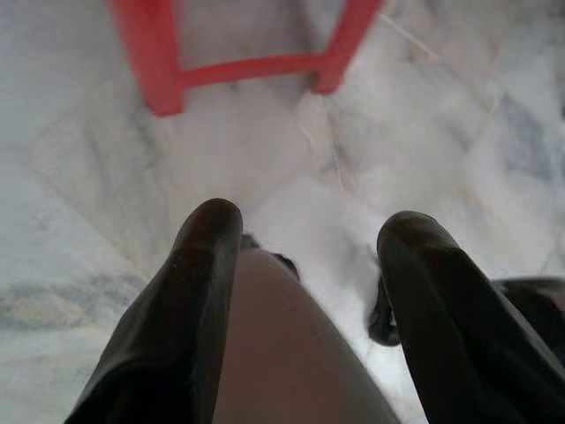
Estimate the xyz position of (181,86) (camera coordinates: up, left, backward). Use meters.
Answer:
(0.171, 0.140, -0.487)

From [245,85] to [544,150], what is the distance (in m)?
0.606

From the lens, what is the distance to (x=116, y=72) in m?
0.577

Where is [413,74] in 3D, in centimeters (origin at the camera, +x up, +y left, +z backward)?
(25.6, -23.9, -66.8)

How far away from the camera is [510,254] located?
716 millimetres

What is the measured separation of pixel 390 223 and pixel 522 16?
858mm

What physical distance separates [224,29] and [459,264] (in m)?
0.633

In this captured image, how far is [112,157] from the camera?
1.907 ft

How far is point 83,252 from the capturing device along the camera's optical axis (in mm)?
578

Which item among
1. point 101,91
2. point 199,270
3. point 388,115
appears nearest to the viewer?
point 199,270

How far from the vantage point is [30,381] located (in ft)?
1.881

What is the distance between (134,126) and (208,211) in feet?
1.828

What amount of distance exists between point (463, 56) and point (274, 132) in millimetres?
399

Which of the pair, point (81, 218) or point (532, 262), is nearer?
point (81, 218)

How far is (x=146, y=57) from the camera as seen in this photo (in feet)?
1.301

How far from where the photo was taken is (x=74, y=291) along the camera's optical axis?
0.578 m

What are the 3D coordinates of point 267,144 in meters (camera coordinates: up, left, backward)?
(0.117, 0.031, -0.623)

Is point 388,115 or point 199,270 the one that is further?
point 388,115

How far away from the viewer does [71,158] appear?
571mm

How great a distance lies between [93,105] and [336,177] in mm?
420

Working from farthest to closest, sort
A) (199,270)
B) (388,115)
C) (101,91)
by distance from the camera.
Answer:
(388,115) > (101,91) > (199,270)

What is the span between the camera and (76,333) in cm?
58.1

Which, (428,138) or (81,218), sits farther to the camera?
(428,138)
